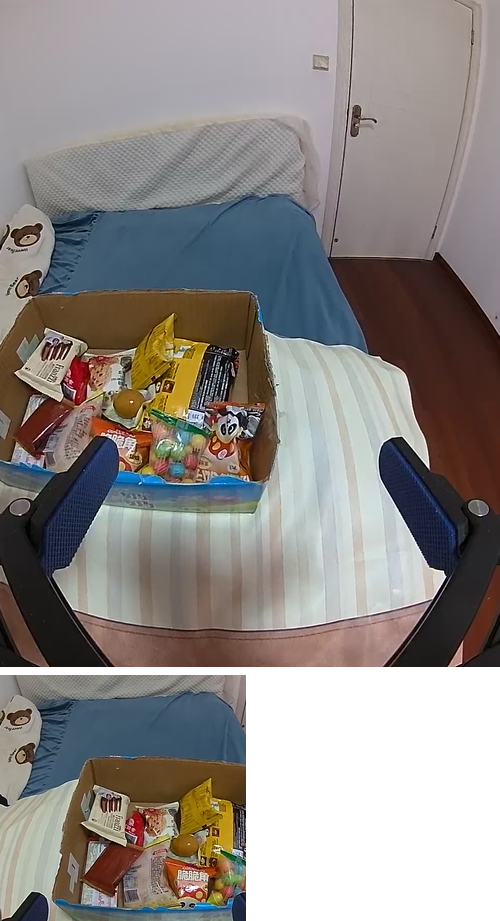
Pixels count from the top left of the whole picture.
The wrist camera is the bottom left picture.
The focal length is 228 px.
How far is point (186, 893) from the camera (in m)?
0.297
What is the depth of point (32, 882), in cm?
34.8
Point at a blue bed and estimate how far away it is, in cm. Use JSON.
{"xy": [156, 732], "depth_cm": 112.0}
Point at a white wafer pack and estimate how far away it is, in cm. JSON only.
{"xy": [108, 819], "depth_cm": 36.5}
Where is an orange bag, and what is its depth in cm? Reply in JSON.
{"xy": [190, 878], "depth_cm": 30.6}
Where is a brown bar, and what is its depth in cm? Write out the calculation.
Pixel: (111, 867)
Opposite edges: (96, 889), (124, 846)
Apparent span = sqrt((124 - 96)**2 + (889 - 846)**2) = 51 px
Physical span ~ 7.9 cm
Depth = focal length * physical span / apparent span = 228 * 7.9 / 51 = 35.3 cm
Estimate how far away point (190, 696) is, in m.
1.318
